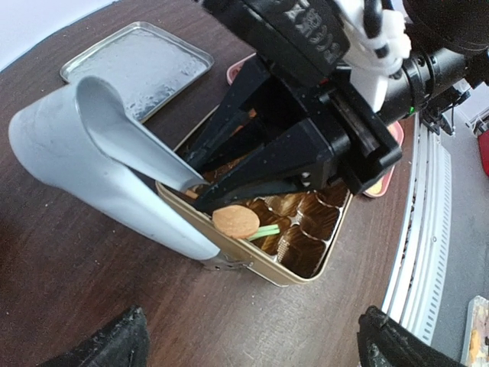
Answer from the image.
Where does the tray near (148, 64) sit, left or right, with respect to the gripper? Left
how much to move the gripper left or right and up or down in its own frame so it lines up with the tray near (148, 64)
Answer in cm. Left 16.2 centimetres, up 12.3 centimetres
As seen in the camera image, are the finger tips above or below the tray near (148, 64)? Below
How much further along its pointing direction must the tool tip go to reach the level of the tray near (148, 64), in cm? Approximately 32.7 centimetres
